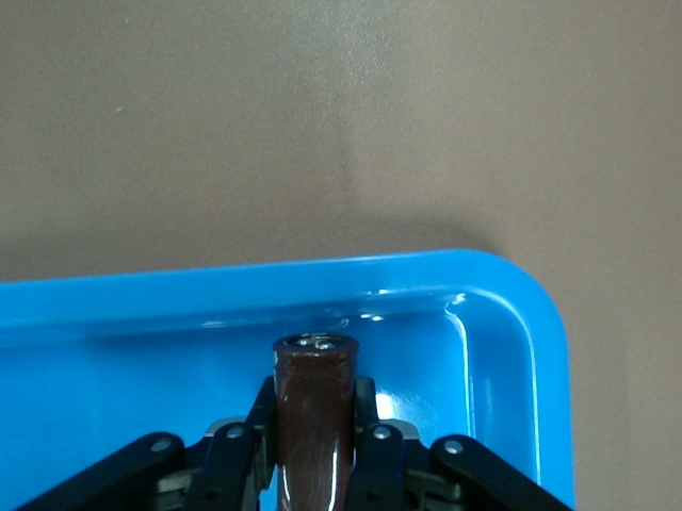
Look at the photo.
From the viewpoint of this photo, the point at (152, 17) is 15.3cm away.
The picture puts the point at (166, 23) at a depth of 15.3cm.
The point at (620, 386) lies at a distance from the point at (650, 334) of about 2.5cm.
Going straight from the point at (459, 114) to the point at (579, 108) covers 4.8cm.
The vector from the point at (152, 17) to the point at (166, 23) has a length of 0.6cm.
The camera depth at the point at (650, 334) is 16.7cm.
The z-distance from the camera to the point at (459, 114) is 16.0cm.
The distance from the camera to the point at (620, 386) comes out to 16.8cm.
